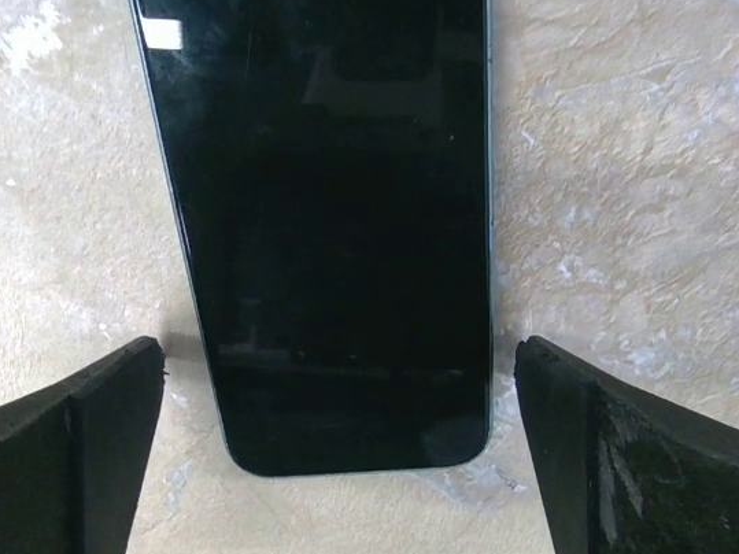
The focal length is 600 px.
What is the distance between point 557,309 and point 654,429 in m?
0.068

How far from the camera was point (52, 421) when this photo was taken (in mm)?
91

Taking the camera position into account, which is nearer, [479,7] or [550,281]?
[479,7]

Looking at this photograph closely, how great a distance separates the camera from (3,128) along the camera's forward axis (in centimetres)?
13.2

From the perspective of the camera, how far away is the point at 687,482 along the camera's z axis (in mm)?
76

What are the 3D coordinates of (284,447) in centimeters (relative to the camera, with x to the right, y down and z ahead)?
(-2.4, 4.7, 16.3)

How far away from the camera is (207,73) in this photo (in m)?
0.128

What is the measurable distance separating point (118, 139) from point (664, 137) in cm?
12.5

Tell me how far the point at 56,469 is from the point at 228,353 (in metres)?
0.063

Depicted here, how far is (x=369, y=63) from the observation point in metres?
0.129

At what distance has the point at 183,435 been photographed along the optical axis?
16.3 cm

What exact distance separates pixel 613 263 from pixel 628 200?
1.6 cm

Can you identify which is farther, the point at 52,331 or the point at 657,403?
the point at 52,331

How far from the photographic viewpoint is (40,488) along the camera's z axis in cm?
8.6

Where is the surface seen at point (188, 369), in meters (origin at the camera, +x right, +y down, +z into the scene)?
(-0.048, 0.025, 0.156)

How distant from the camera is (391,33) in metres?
0.127

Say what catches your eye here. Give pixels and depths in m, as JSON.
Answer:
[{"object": "black phone", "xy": [336, 195], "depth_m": 0.138}]

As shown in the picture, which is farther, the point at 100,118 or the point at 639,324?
the point at 639,324
